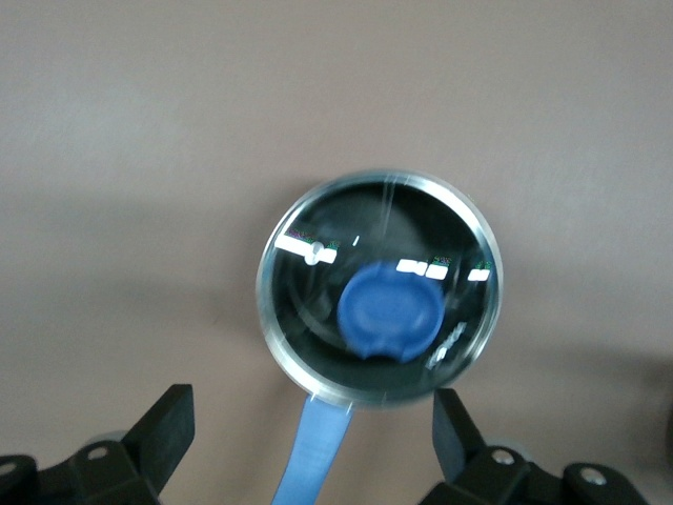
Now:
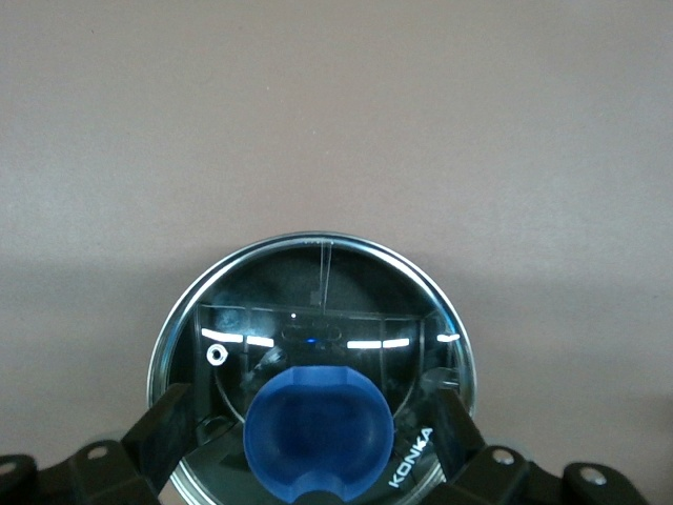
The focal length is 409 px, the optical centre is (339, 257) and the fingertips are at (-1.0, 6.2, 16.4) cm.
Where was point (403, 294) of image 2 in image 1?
[447, 231]
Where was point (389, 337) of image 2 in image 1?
[433, 263]
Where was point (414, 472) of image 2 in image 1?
[448, 356]
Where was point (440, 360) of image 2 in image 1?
[469, 290]
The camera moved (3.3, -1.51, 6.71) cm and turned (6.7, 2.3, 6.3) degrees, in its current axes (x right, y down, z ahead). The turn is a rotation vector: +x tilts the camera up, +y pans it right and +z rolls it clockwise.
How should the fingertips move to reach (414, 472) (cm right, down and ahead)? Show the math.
In image 1: (448, 356)
Lens distortion: small
Corrected for the turn = (448, 356) rotated by (-6.7, -2.3, -6.3) degrees = (447, 395)
Shift in y = 395 - 472 = -77 px
Pixels from centre = 395 - 257 = 138 px
Depth = (focal length * move down - pixels from centre * move ahead) / shift = (409 * (-1.51) - 138 * 6.71) / (-77) = (-617.59 - 925.98) / (-77) = -1543.57 / (-77) = 20.0 cm
Right of the camera ≈ 3.7 cm
Down from the camera ≈ 10.7 cm
Offset = (right, down, depth) - fingertips = (3.7, 10.7, 20.0) - (-1.0, 6.2, 16.4) = (4.7, 4.5, 3.6) cm
Between the fingers? no
